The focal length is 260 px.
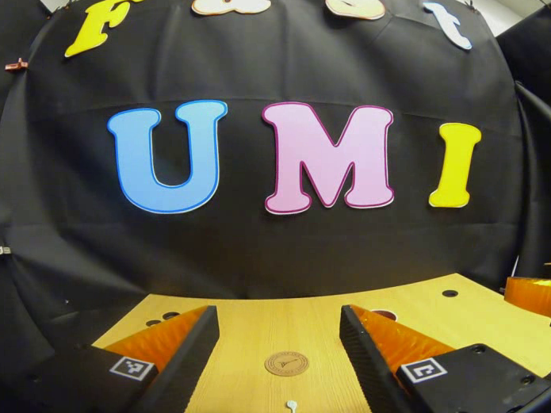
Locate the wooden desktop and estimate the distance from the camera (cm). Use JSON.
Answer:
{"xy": [267, 389], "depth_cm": 34.2}

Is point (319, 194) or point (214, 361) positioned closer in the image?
point (214, 361)

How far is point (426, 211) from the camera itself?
68.9 centimetres

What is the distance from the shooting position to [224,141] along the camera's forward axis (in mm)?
604

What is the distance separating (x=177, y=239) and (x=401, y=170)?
2.197 ft

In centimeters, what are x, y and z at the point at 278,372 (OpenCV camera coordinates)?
(0.4, 36.5, 39.5)

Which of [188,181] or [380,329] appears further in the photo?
[188,181]

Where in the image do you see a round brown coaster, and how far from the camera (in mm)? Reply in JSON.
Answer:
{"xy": [286, 363], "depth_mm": 423}

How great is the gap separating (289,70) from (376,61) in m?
0.27

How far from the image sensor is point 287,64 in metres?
0.58

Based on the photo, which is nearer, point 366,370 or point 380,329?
point 366,370

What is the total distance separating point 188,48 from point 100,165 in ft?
1.45

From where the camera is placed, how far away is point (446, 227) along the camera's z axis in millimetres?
704

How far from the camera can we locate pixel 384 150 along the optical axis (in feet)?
2.10

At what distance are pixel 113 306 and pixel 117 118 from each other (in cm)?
64.4

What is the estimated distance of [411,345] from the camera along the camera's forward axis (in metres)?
0.09

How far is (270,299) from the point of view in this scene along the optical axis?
74.1 cm

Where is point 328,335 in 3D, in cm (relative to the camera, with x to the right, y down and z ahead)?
(12.2, 34.6, 51.8)

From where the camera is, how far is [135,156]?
575 mm
